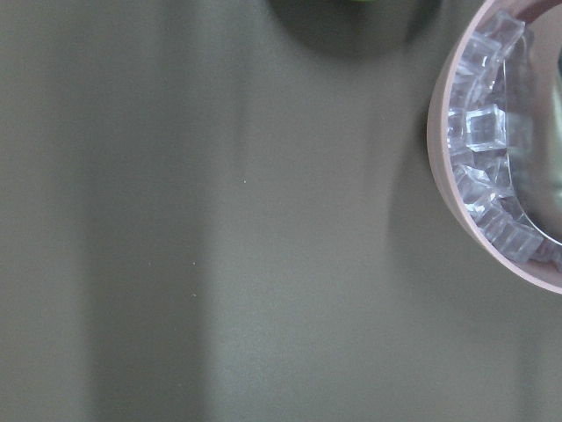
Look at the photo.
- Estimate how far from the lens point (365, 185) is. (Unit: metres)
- 0.32 meters, roughly.
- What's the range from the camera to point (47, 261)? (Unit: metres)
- Approximately 0.31 meters.
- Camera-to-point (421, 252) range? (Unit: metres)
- I'd say 0.32 meters.
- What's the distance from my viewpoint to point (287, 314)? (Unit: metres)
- It's 0.32 meters away.
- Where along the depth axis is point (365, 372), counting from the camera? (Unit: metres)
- 0.33 meters from the camera.
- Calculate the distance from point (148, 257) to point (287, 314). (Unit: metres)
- Looks like 0.12 meters.
